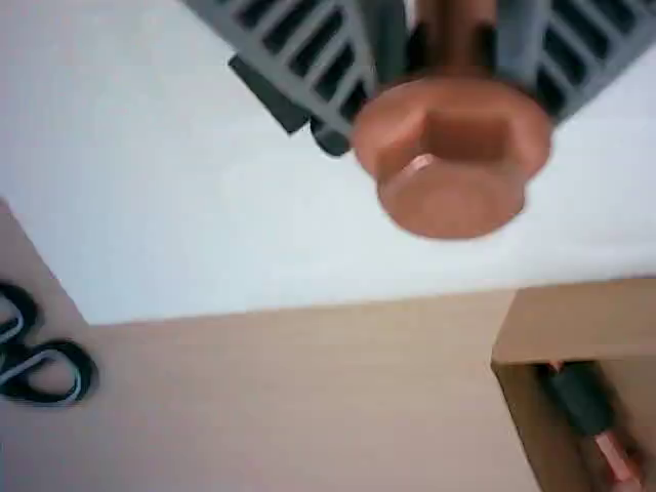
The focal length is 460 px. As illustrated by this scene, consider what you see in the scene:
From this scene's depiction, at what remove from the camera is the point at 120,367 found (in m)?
0.24

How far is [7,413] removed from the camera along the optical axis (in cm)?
25.2

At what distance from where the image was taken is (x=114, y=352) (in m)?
0.24

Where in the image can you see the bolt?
[451, 168]
